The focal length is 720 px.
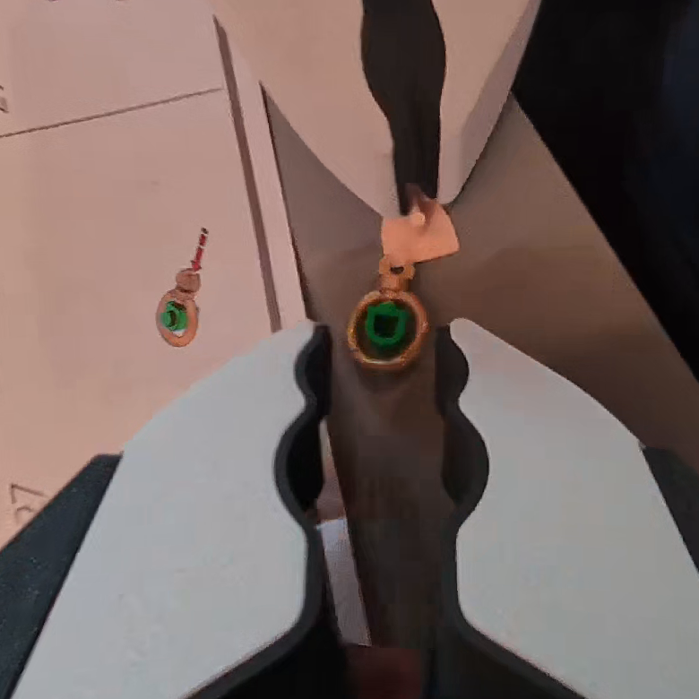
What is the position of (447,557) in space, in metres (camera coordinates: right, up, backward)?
(0.011, -0.023, -0.078)

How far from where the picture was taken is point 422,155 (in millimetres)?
153

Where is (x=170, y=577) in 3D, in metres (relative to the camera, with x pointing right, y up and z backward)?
(-0.019, -0.025, -0.077)

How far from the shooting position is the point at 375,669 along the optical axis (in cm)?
11.9

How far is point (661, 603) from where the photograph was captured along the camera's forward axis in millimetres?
71

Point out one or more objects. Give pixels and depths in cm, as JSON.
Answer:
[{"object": "open instruction booklet", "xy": [45, 170], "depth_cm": 17.2}, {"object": "green stud", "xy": [387, 331], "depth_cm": 15.6}]

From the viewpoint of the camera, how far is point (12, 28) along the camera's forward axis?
0.18 m

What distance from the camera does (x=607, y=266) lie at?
155 mm

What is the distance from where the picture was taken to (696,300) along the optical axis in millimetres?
268

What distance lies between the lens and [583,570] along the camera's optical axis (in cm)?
7.5

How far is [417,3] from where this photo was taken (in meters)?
0.14
